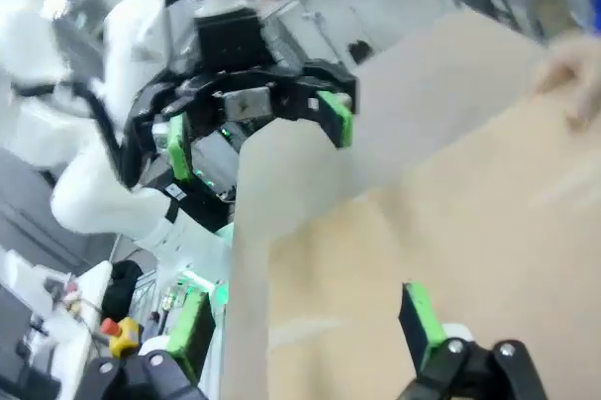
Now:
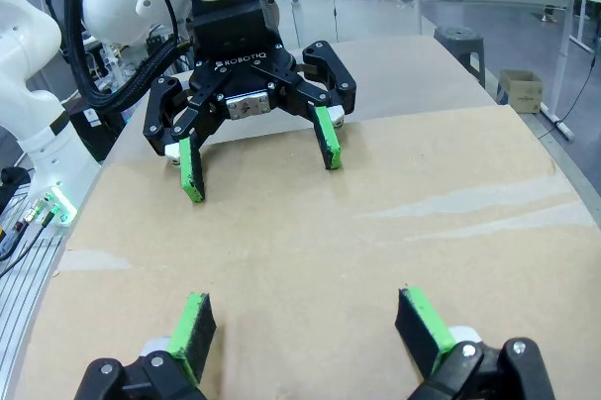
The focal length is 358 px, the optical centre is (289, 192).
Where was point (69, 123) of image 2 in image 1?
[179, 208]
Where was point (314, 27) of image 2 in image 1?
[342, 32]
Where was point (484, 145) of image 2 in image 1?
[573, 110]
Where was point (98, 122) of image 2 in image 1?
[181, 194]
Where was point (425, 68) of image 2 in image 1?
[478, 43]
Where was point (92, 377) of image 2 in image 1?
on the gripper
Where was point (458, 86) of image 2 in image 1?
[515, 49]
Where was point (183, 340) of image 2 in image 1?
on the gripper
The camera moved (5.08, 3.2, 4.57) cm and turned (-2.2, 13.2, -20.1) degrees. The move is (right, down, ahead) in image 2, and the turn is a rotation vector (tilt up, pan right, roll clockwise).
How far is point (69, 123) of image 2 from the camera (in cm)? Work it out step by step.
Match in image 1: (179, 208)
Lens distortion: too large to triangulate
Depth by eye ~ 57.4 cm
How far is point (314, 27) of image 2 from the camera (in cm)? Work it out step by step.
Match in image 1: (342, 32)
Lens distortion: too large to triangulate
Depth by eye ~ 347.7 cm
